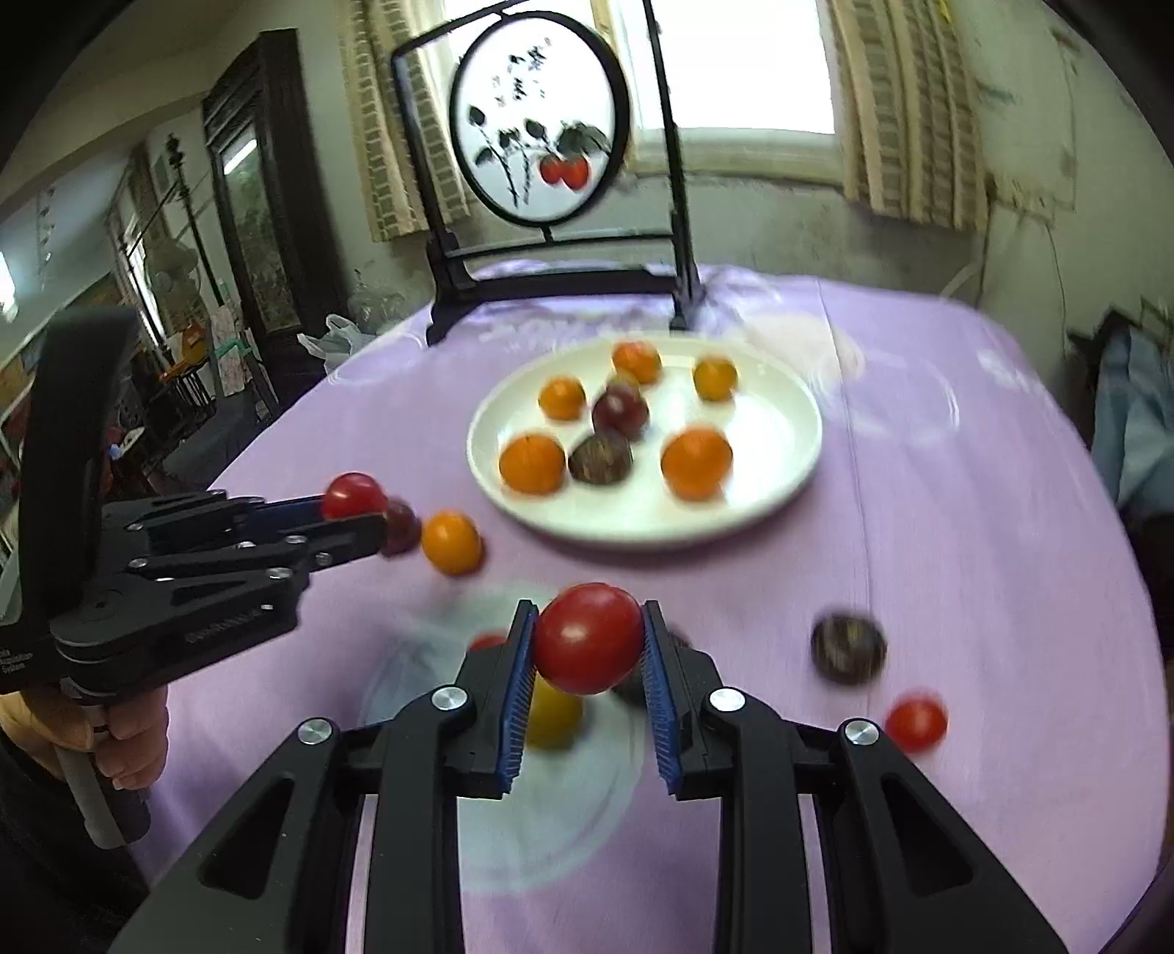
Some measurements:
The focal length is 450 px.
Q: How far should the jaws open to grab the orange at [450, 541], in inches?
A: 1.4
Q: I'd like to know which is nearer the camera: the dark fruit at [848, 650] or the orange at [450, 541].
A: dark fruit
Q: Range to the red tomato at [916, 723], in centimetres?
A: 13.8
